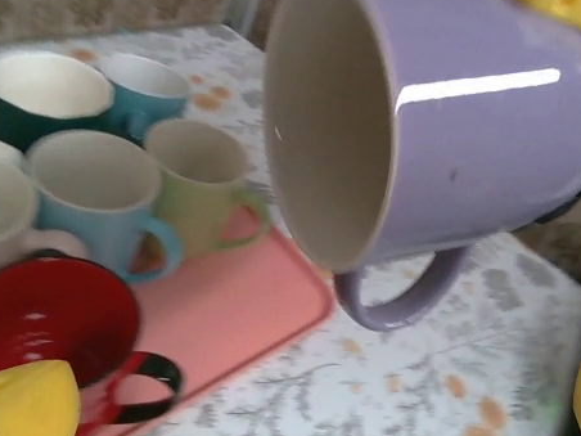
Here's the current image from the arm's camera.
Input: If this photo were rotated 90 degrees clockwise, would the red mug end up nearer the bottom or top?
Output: Top.
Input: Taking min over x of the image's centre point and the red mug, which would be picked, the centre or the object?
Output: The object.
